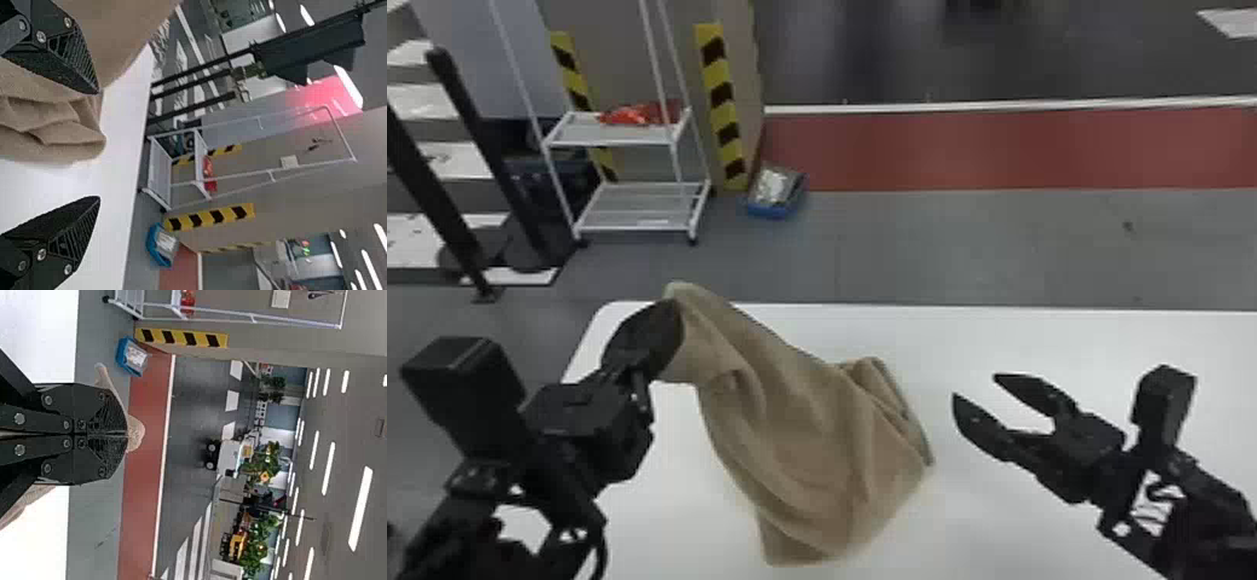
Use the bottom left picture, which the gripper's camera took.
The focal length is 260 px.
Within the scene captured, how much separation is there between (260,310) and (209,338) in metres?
0.435

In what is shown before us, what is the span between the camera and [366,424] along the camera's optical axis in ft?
12.856

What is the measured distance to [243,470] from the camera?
8868 mm

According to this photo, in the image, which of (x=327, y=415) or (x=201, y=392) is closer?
(x=201, y=392)

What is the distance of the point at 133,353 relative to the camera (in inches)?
82.83

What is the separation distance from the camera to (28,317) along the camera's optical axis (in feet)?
1.623

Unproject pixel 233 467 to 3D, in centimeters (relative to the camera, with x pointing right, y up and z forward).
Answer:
(81.8, -64.2, 520.3)

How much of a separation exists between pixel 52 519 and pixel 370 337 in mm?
2054

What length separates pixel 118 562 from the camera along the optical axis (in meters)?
2.591

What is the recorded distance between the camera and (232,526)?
11700 millimetres

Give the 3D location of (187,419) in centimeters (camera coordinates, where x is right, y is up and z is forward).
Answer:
(-7.3, 22.9, 400.0)

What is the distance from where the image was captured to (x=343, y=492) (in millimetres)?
4534

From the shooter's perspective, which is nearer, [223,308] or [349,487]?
[223,308]

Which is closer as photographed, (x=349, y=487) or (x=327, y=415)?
(x=349, y=487)

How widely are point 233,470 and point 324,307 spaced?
3850 millimetres

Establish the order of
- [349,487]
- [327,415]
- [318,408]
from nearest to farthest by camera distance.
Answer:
[349,487]
[327,415]
[318,408]

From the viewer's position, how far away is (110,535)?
7.812 ft

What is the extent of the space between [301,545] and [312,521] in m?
1.202

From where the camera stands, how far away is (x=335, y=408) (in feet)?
20.468

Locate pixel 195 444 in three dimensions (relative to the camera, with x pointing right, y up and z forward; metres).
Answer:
(0.042, -0.159, 4.596)

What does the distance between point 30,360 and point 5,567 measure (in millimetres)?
401

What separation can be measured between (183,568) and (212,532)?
244.8cm

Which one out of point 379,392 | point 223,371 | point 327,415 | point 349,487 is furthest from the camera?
point 327,415
